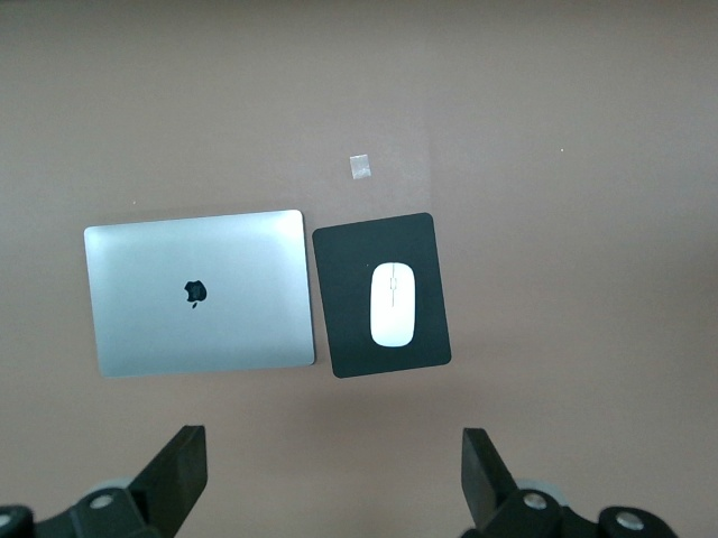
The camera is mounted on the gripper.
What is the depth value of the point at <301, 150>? 0.579 m
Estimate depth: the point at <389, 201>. 0.578 m
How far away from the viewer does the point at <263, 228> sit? 0.579 m
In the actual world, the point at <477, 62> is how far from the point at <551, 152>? 0.152 m
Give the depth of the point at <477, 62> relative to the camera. 0.560 m
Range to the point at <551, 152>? 0.564 m
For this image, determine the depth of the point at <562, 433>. 0.589 m
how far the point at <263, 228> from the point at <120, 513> 0.497 m
